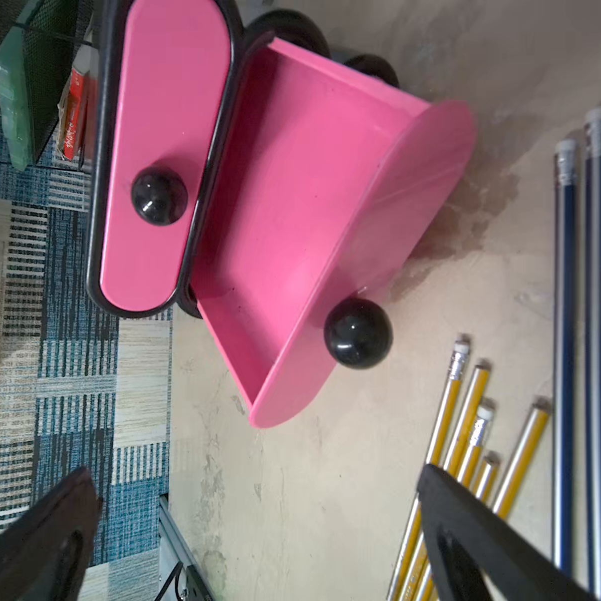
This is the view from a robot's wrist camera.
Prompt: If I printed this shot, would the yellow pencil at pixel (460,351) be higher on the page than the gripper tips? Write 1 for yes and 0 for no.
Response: 1.

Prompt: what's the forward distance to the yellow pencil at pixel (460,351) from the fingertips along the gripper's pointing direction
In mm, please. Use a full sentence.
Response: Along the gripper's pointing direction, the yellow pencil at pixel (460,351) lies ahead of the fingertips by 96 mm.

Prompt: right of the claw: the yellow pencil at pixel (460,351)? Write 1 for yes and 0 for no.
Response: 1

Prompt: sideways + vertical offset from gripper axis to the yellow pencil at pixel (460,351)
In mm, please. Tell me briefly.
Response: Go 114 mm right and 23 mm down.

